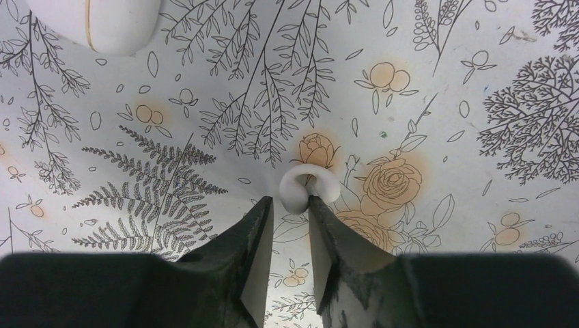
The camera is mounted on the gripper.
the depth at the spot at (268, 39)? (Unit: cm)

11.8 cm

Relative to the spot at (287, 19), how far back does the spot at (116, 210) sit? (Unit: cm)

5.6 cm

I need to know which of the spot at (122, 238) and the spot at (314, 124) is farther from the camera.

the spot at (122, 238)

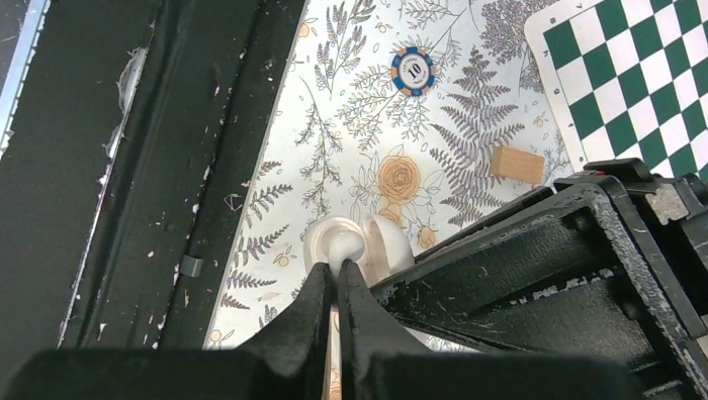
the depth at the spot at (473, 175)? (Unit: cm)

39.5 cm

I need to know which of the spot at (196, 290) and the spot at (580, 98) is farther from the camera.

the spot at (580, 98)

